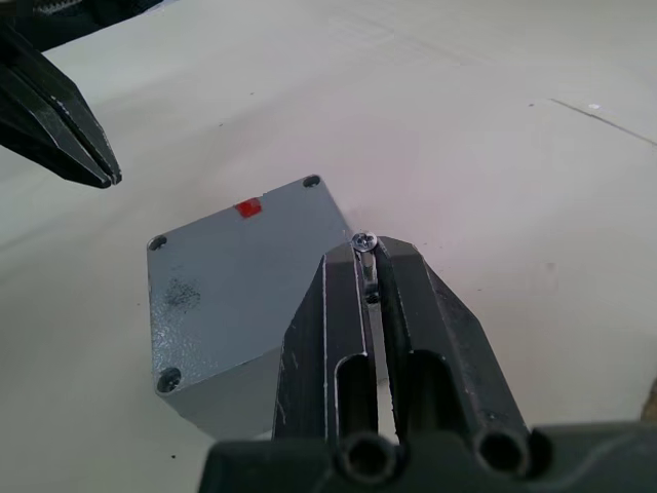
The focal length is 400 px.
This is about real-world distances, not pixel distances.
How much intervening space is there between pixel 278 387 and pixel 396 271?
3.1 centimetres

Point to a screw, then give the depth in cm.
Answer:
[363, 242], 9.7 cm

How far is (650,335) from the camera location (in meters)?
0.153

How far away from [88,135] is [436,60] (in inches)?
11.25

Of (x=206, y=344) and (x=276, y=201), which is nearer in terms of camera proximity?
(x=206, y=344)

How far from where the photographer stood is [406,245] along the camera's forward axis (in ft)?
0.302

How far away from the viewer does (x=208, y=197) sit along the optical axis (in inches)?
9.88

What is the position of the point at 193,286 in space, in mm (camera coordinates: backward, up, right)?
(-140, -15, -47)

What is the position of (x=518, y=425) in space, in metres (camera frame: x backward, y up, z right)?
(-0.059, -0.027, 0.028)

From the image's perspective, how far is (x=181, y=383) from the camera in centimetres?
11.6

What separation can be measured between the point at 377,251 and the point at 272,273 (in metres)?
0.054

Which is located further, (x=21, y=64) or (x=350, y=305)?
(x=21, y=64)

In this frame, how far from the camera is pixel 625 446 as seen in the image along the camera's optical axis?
1.82 inches

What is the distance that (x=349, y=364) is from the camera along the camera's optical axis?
6.2 centimetres

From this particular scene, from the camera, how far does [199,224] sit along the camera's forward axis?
160mm

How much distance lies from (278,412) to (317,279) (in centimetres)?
2.7

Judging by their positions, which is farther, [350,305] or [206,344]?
[206,344]

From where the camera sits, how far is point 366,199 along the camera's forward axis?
0.750 feet
